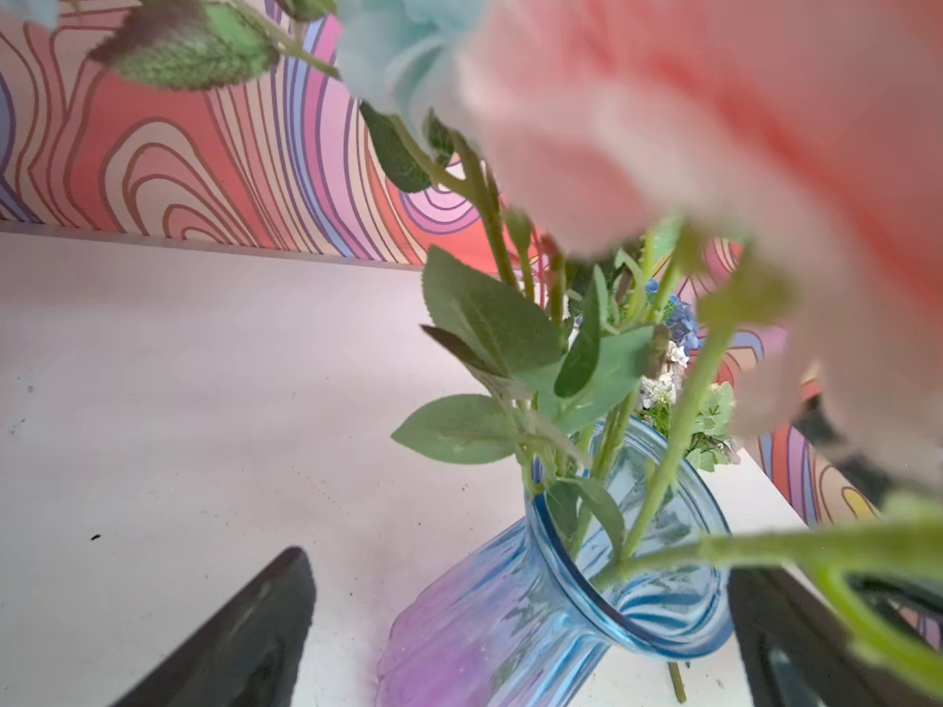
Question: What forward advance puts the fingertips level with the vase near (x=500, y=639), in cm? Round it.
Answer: roughly 7 centimeters

